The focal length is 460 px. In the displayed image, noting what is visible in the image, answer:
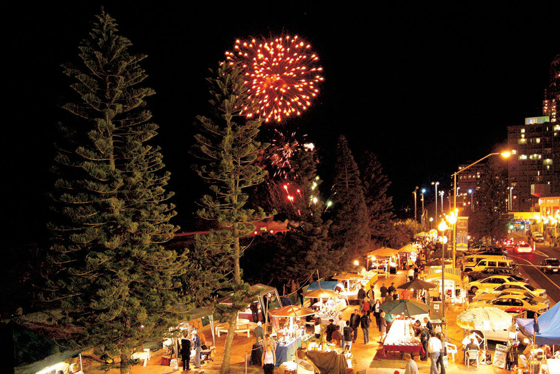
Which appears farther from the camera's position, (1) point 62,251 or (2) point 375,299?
(2) point 375,299

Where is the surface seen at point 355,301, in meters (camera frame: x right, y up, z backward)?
(4.42, -6.70, -26.36)

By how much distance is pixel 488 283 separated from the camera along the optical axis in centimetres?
2688

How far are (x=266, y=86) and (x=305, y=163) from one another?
537 centimetres

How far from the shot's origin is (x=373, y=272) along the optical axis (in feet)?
107

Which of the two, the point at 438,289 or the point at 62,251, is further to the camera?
the point at 438,289

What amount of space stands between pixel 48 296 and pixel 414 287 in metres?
15.7

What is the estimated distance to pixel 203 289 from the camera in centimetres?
1554

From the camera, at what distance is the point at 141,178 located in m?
11.8

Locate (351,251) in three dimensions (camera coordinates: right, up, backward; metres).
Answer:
(5.36, -4.81, -33.91)

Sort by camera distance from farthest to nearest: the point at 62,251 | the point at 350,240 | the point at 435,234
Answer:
the point at 435,234 → the point at 350,240 → the point at 62,251

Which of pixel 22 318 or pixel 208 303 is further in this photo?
pixel 208 303

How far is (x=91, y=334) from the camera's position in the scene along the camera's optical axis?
1085cm

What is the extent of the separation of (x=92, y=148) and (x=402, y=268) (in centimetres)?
3382

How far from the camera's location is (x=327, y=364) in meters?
13.4

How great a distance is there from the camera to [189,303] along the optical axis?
12469mm

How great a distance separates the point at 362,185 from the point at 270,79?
83.5 feet

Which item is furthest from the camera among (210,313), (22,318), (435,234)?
(435,234)

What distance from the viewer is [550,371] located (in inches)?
384

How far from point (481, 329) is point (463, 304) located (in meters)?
8.01

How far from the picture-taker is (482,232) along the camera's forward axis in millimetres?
60642

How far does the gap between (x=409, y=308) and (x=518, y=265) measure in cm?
3045

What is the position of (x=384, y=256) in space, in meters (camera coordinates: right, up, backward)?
(8.02, -5.37, -34.51)
